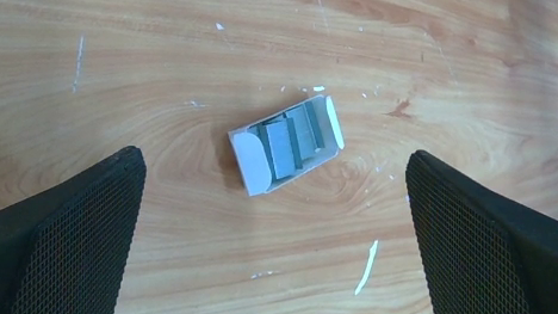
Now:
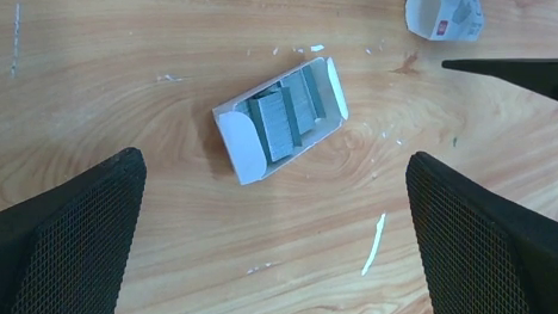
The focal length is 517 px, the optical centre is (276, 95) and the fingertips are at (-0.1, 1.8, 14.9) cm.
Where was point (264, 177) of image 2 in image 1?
[268, 191]
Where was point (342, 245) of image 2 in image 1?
[337, 264]
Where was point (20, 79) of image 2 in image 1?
[79, 94]
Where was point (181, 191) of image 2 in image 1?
[198, 199]
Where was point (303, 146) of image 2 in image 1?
[303, 169]
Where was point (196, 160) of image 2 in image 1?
[212, 173]
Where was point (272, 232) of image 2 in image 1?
[274, 244]
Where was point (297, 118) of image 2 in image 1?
[299, 145]
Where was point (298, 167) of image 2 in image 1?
[299, 189]
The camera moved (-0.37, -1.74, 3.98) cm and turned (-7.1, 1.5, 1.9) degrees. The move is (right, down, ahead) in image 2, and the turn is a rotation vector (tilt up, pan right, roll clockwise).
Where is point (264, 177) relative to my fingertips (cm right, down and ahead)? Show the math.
Same point in image 1: (268, 191)
Lens distortion: small
With the camera's turn undone = (268, 191) rotated by (7.1, -1.5, -1.9) degrees = (257, 126)
Shift in y = 126 - 177 = -51 px
Pixels from centre = 126 - 95 = 31 px
Depth = (focal length * move down - pixels from centre * move ahead) / shift = (517 * (-1.74) - 31 * 3.98) / (-51) = (-899.58 - 123.38) / (-51) = -1022.96 / (-51) = 20.1 cm
Right of the camera = (x - centre x) * depth / focal length = (264 - 276) * 20.1 / 517 = -0.5 cm
Down from the camera = (y - centre y) * depth / focal length = (177 - 95) * 20.1 / 517 = 3.2 cm
From the fingertips = (right, down, depth) - fingertips = (-0.5, 3.2, 20.1) - (-0.1, 1.8, 14.9) = (-0.4, 1.4, 5.2) cm
Between the fingers? no
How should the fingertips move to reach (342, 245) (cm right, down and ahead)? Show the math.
Same point in image 1: (337, 264)
Lens distortion: small
With the camera's turn undone = (337, 264) rotated by (7.1, -1.5, -1.9) degrees = (326, 193)
Shift in y = 193 - 245 = -52 px
Pixels from centre = 193 - 95 = 98 px
Depth = (focal length * move down - pixels from centre * move ahead) / shift = (517 * (-1.74) - 98 * 3.98) / (-52) = (-899.58 - 390.04) / (-52) = -1289.62 / (-52) = 24.8 cm
Right of the camera = (x - centre x) * depth / focal length = (342 - 276) * 24.8 / 517 = 3.2 cm
Down from the camera = (y - centre y) * depth / focal length = (245 - 95) * 24.8 / 517 = 7.2 cm
From the fingertips = (right, down, depth) - fingertips = (3.2, 7.2, 24.8) - (-0.1, 1.8, 14.9) = (3.3, 5.4, 9.9) cm
Between the fingers? no
